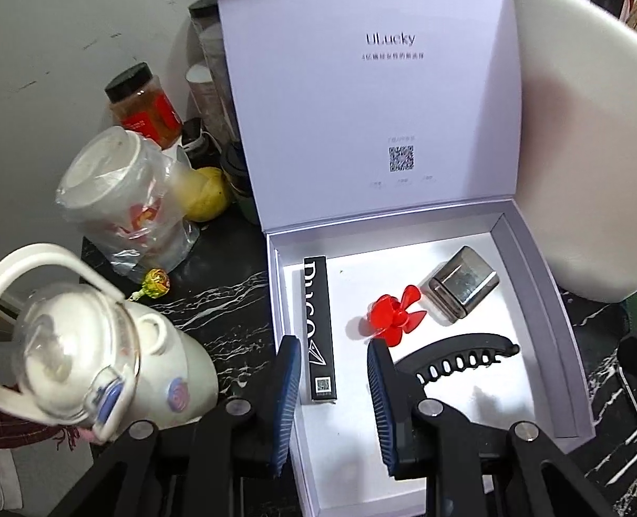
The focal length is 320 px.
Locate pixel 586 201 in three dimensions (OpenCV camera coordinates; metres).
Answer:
(0.218, -0.048, 0.194)

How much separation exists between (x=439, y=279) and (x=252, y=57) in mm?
217

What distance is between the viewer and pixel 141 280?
29.4 cm

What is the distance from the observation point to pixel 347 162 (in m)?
0.23

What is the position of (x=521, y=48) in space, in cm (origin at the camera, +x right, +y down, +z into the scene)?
(16.0, -16.9, 17.9)

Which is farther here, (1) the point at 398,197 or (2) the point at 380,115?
(1) the point at 398,197

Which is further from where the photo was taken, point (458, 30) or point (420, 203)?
point (420, 203)

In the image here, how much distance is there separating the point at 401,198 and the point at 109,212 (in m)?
0.23

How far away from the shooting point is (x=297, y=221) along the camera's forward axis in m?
0.25

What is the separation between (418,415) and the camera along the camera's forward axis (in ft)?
0.24

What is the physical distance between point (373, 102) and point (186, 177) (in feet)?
0.63

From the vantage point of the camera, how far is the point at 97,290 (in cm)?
14.3

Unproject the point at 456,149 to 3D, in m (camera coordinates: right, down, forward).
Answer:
(0.107, -0.085, 0.225)

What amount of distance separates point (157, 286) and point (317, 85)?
0.743ft

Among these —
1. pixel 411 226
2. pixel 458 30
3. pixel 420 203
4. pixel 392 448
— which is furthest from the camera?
pixel 411 226

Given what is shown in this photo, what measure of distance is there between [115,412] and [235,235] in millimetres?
234

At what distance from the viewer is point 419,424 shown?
7.3 centimetres

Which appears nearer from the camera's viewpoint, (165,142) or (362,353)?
(362,353)

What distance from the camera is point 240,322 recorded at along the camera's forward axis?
0.28 meters

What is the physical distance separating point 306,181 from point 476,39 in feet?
0.57

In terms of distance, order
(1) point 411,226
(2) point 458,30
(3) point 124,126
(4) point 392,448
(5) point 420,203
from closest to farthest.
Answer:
1. (4) point 392,448
2. (2) point 458,30
3. (5) point 420,203
4. (1) point 411,226
5. (3) point 124,126

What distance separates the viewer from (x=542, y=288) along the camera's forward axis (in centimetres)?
22.6

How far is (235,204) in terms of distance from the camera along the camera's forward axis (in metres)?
0.35
